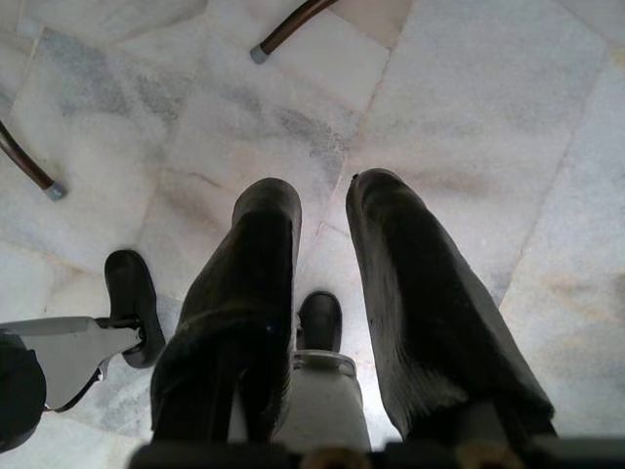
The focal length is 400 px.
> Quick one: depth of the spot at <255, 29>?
25.6 in
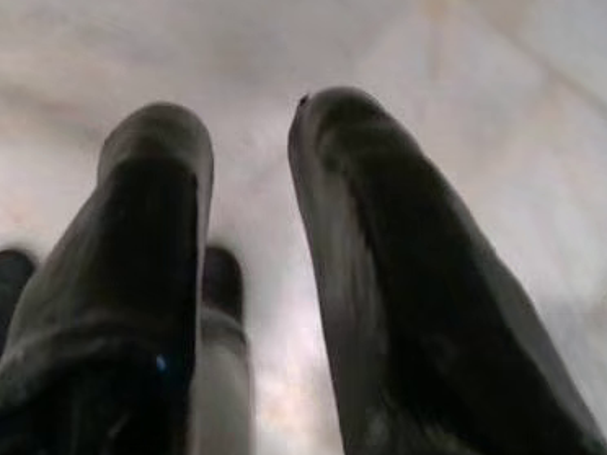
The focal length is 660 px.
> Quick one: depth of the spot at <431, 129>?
25.1 in
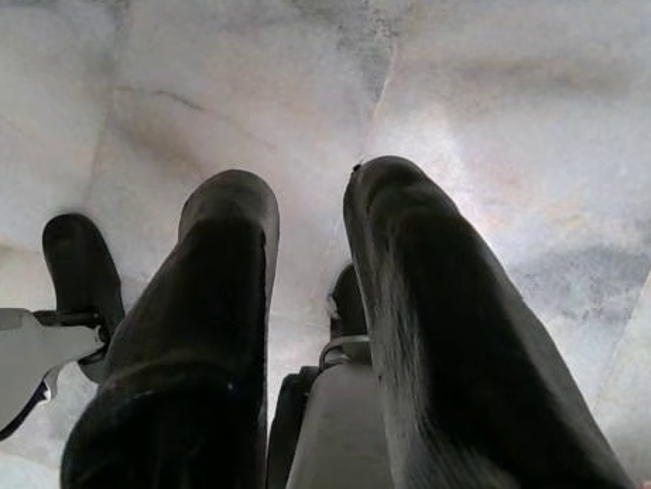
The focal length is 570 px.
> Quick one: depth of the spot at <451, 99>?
23.7 in
